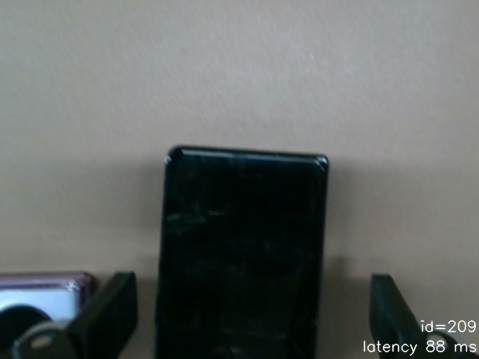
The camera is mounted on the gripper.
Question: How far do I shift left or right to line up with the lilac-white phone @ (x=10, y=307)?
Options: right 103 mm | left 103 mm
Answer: left 103 mm

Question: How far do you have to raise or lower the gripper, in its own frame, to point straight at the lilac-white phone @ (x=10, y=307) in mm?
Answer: Down 12 mm.

